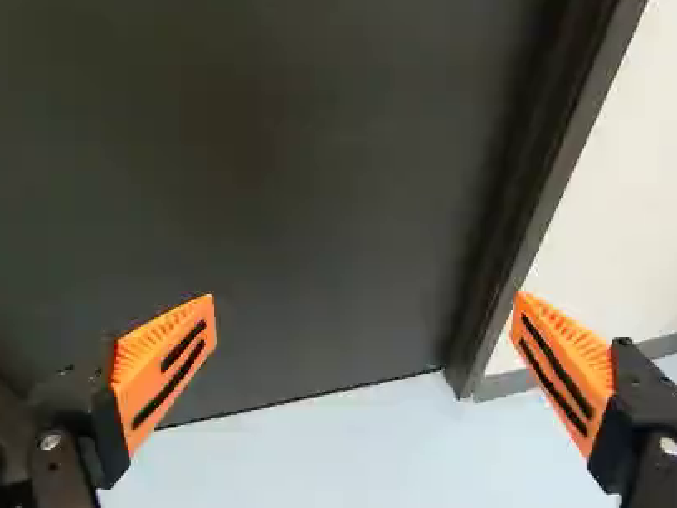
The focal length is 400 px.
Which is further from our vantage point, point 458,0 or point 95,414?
point 458,0

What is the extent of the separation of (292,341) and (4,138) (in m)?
0.57

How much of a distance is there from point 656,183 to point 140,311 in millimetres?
870

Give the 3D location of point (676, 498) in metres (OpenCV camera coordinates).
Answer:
(0.079, 0.057, 0.094)

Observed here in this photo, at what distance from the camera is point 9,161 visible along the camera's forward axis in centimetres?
47.0

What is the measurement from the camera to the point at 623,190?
60.2cm

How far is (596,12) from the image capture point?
38.9 centimetres

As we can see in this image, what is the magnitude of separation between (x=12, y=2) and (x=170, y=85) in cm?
15.0

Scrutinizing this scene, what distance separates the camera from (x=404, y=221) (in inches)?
25.68

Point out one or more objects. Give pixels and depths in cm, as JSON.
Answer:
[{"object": "door", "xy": [173, 98], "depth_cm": 44.8}]

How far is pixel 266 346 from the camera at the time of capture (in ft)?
2.72

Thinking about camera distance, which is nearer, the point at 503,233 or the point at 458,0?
the point at 458,0

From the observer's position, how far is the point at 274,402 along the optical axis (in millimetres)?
995

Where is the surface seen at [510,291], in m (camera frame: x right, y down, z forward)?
(0.308, 0.065, 0.710)

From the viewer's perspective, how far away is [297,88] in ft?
1.52

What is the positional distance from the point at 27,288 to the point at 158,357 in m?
0.61

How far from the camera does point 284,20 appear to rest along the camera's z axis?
1.330ft

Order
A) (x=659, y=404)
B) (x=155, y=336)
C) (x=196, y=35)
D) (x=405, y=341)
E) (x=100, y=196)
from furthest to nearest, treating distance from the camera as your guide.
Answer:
1. (x=405, y=341)
2. (x=100, y=196)
3. (x=196, y=35)
4. (x=155, y=336)
5. (x=659, y=404)
